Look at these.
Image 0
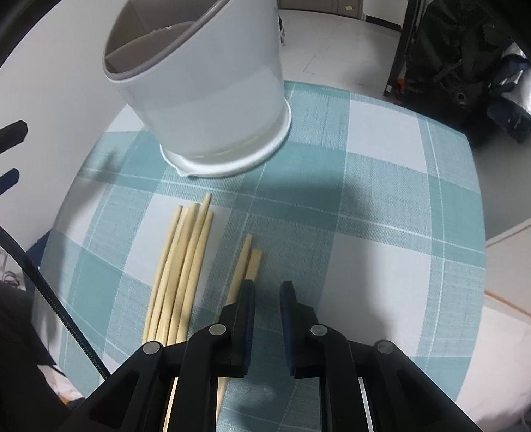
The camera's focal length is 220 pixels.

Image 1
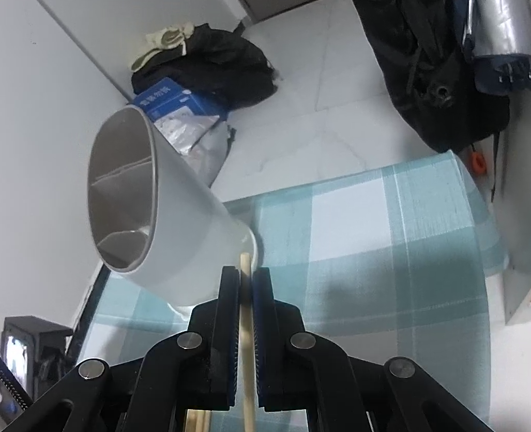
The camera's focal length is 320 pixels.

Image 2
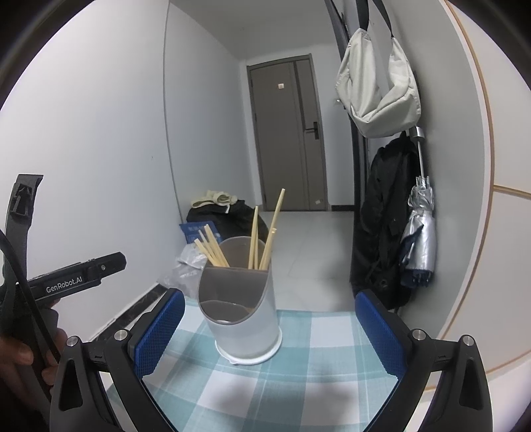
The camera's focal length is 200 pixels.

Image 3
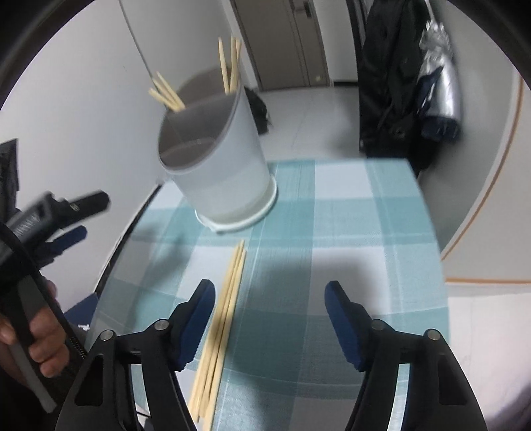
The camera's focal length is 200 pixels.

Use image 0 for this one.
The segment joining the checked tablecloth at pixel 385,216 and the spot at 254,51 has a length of five inches.
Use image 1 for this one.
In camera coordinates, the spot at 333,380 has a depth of three inches.
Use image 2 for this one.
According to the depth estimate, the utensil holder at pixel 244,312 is ten inches from the camera.
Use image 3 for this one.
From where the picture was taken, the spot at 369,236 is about eight inches away.
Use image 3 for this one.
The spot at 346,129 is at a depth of forty-five inches.
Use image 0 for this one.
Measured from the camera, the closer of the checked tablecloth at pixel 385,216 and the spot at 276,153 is the checked tablecloth at pixel 385,216.
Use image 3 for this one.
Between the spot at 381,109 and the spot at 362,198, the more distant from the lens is the spot at 381,109.
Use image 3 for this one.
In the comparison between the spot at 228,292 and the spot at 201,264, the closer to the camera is the spot at 228,292.
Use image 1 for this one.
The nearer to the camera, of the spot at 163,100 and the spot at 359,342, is the spot at 359,342.
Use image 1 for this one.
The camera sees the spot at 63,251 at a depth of thirty-nine inches.
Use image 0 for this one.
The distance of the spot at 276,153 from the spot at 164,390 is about seven inches.
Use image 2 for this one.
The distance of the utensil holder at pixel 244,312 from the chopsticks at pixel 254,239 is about four inches.
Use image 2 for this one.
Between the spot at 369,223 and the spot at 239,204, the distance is forty-four inches.
